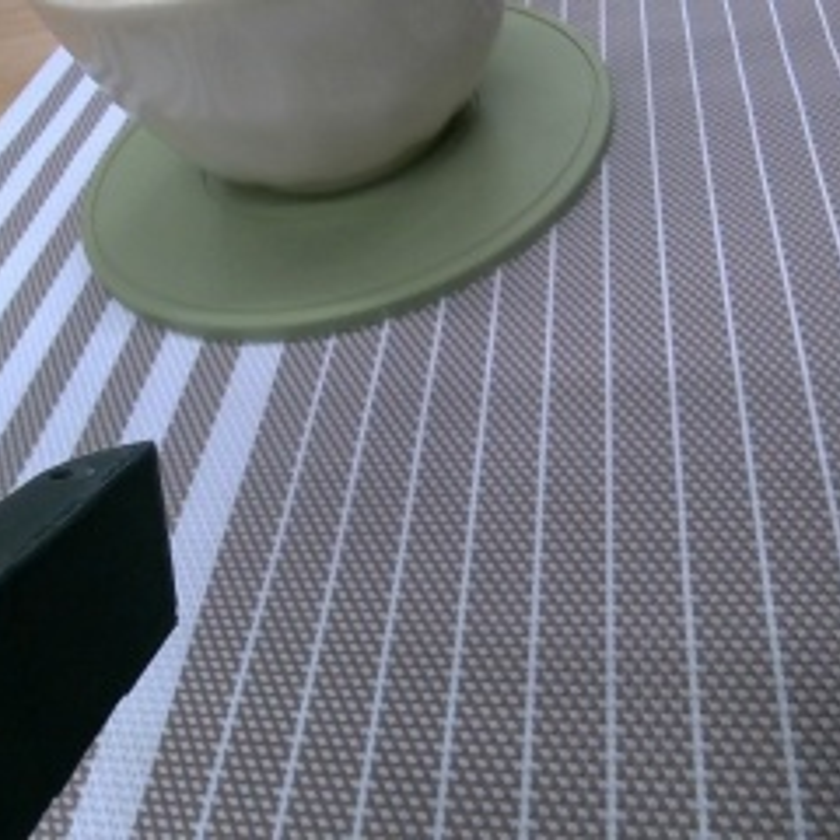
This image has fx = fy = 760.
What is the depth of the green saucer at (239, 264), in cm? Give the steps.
Physical size ≈ 14.6 cm
Edge pixels: (97, 271), (609, 115)
Size in pixels = √((609 − 97)² + (271 − 115)²) = 535 px
Depth = focal length × physical size / size in pixels = 760 × 14.6 / 535 = 20.7 cm
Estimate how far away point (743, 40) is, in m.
0.225
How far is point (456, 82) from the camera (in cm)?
18.5
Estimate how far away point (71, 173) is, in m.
0.252
